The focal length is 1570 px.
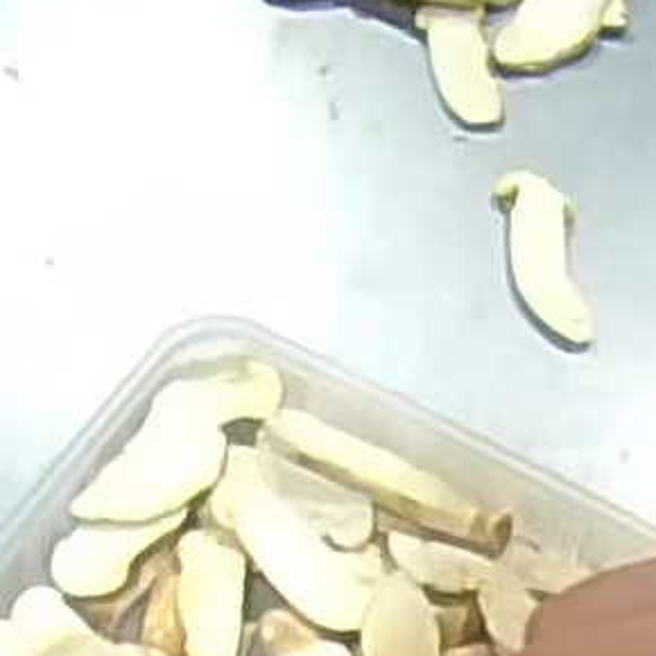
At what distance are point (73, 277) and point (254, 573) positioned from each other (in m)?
0.115

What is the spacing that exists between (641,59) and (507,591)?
18.4 cm

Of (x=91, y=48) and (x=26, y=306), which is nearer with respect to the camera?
(x=26, y=306)

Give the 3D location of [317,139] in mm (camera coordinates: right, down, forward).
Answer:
(-3, -53, 446)

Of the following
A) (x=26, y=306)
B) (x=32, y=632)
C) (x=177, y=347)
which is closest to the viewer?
(x=32, y=632)

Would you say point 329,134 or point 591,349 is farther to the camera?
point 329,134

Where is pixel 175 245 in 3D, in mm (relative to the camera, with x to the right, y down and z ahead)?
(-42, -23, 432)

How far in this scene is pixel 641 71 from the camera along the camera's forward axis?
462mm

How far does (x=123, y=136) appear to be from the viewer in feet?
1.506

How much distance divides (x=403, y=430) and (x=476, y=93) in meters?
0.124

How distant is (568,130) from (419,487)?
13.2 cm

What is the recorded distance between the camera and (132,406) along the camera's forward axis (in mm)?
377

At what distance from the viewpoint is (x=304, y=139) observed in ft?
1.466

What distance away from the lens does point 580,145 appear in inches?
17.63

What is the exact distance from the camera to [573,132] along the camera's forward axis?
45.1cm

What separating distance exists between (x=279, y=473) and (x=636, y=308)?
0.109 metres

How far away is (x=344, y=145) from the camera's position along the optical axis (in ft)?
1.460

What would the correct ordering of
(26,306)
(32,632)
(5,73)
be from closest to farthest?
1. (32,632)
2. (26,306)
3. (5,73)

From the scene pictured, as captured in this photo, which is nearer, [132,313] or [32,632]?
[32,632]

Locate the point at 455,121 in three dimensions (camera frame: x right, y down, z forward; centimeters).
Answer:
(3.7, -5.9, 45.3)

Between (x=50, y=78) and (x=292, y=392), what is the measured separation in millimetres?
148

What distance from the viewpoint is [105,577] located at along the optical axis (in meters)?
0.355

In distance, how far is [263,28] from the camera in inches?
18.83
